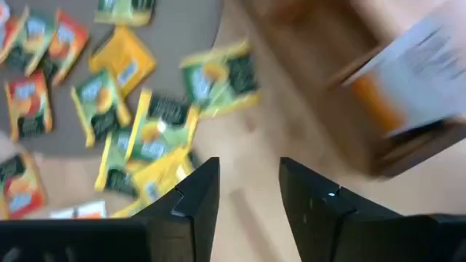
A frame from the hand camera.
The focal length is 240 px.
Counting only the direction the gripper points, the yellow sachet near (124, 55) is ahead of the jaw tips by 19.0cm.
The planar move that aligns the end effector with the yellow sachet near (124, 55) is 13.5cm to the left and 4.1cm up.
